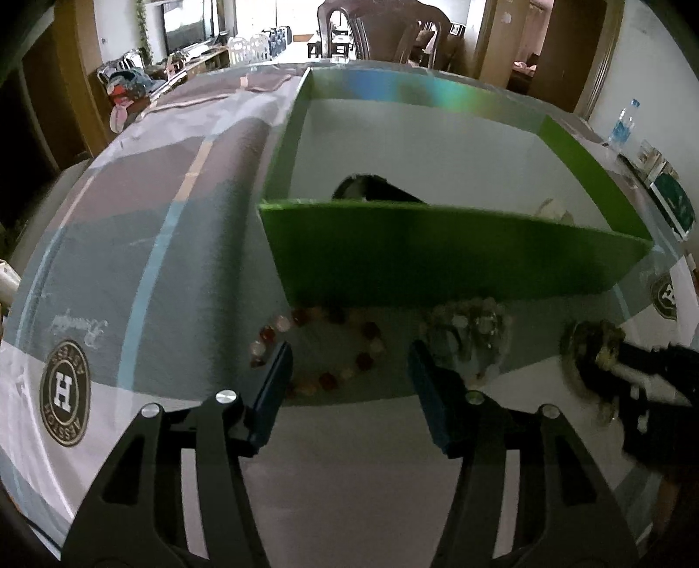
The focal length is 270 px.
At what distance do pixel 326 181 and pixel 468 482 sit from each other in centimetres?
20.6

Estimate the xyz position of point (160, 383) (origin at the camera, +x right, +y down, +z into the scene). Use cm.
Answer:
(-10.6, 6.0, 11.6)

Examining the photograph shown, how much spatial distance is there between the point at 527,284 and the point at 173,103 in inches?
22.80

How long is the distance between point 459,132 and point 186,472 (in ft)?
1.188

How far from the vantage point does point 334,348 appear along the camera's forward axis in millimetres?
136

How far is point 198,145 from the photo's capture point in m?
0.245

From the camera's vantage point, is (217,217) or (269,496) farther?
(217,217)

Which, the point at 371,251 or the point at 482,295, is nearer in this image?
the point at 371,251

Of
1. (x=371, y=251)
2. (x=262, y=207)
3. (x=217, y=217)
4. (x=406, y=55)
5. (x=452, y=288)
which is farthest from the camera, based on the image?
(x=406, y=55)

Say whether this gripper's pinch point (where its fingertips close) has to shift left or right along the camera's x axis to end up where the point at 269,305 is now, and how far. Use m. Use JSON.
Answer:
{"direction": "left", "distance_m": 0.045}

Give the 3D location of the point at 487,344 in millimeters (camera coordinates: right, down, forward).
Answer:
(80, 39, 138)

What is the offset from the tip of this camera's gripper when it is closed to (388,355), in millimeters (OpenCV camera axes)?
(21, 6, 5)

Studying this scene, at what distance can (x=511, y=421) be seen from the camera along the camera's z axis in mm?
65

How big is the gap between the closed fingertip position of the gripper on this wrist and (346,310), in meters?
0.024

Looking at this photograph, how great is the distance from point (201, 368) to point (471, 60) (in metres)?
2.538

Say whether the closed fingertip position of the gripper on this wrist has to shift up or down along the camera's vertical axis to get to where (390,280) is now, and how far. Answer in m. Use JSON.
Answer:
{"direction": "up", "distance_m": 0.033}

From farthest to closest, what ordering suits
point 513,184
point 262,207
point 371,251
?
point 513,184, point 371,251, point 262,207

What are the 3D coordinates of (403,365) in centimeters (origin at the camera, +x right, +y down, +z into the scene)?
(2.8, 4.6, 13.3)

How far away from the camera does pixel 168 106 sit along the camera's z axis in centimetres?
33.2

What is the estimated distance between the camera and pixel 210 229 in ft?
0.553

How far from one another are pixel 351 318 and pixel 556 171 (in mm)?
278

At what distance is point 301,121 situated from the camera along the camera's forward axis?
17.0 cm

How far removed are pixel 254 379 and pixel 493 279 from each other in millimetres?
124

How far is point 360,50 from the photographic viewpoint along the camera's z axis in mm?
685

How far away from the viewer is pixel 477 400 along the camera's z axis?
0.073m

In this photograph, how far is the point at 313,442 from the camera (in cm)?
11.0
